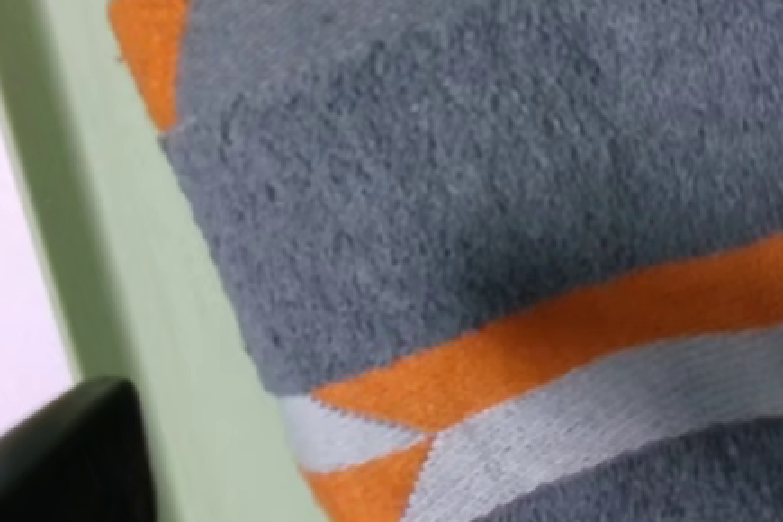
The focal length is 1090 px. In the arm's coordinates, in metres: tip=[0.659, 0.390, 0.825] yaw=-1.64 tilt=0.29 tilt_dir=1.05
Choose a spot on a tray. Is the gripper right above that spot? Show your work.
Tray: at (62, 99)
Where the gripper would land: (651, 283)
Gap right in the image: about -0.131 m
Gap up in the image: about 0.017 m
Image right, in the arm's axes = (cos(yaw), sin(yaw)) = (cos(-1.64), sin(-1.64)) = (-0.069, -0.998)
Image up, in the arm's axes = (-sin(yaw), cos(yaw)) = (0.998, -0.069)
Move = gap right * image right + gap up * image up = -0.131 * (-0.069, -0.998) + 0.017 * (0.998, -0.069) = (0.026, 0.130) m
Target = tip + move = (0.659, 0.390) + (0.026, 0.130) = (0.685, 0.520) m
Length of the move = sqrt(0.026^2 + 0.130^2) = 0.133 m
Lined up (within 0.02 m)? 0.133 >= 0.02, so no
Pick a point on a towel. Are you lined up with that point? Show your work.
Towel: at (643, 155)
Where the gripper would land: (651, 283)
Gap right in the image: about -0.002 m
Gap up in the image: about 0.022 m
Image right, in the arm's axes = (cos(yaw), sin(yaw)) = (cos(-1.64), sin(-1.64)) = (-0.069, -0.998)
Image up, in the arm's axes = (-sin(yaw), cos(yaw)) = (0.998, -0.069)
Move = gap right * image right + gap up * image up = -0.002 * (-0.069, -0.998) + 0.022 * (0.998, -0.069) = (0.022, 0.000) m
Target = tip + move = (0.659, 0.390) + (0.022, 0.000) = (0.681, 0.390) m
Length of the move = sqrt(0.022^2 + 0.000^2) = 0.022 m
Lined up (within 0.02 m)? 0.022 >= 0.02, so no
